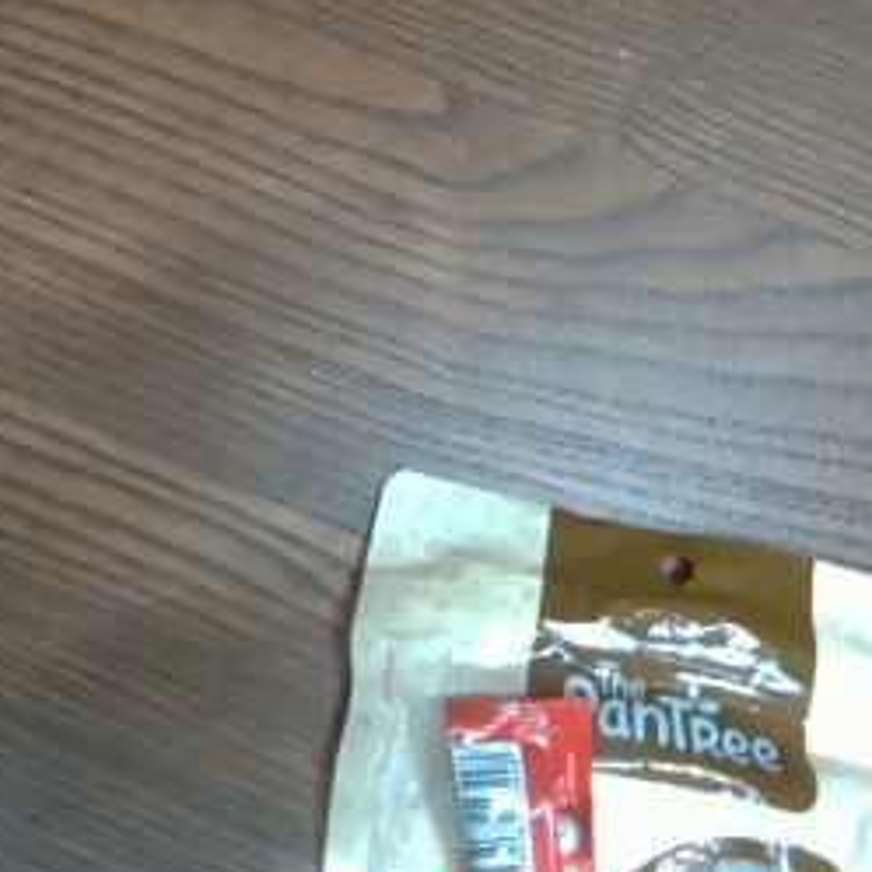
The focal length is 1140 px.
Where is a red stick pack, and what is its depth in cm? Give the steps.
Pixel: (527, 740)
Edges: (471, 854), (590, 850)
Size in pixels = √((590 - 471)² + (854 - 850)²) = 119 px
Real size ≈ 2.7 cm
Depth = focal length × real size / size in pixels = 1140 × 2.7 / 119 = 25.9 cm
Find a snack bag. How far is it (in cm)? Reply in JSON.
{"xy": [768, 670], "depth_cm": 27.7}
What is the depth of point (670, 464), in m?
0.300
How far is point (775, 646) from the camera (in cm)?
27.9
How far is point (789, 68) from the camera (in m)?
0.315
